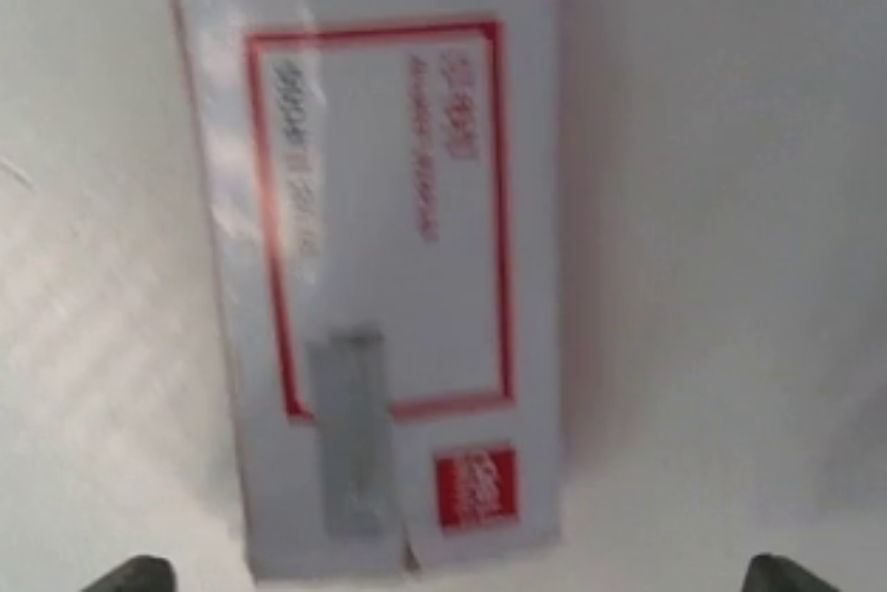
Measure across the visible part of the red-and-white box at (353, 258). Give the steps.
Physical size ≈ 3.7 cm
Opposite edges: (218, 276), (555, 232)
Size in pixels = √((555 - 218)² + (276 - 232)²) = 340 px
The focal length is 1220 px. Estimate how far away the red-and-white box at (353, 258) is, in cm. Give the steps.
Distance from the camera = focal length · physical size / size in pixels = 1220 · 3.7 / 340 = 13.3 cm
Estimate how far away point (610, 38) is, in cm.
13.6
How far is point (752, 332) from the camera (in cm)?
15.0
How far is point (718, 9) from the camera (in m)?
0.14
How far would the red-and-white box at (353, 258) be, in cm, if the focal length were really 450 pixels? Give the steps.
Distance from the camera = focal length · physical size / size in pixels = 450 · 3.7 / 340 = 4.9 cm
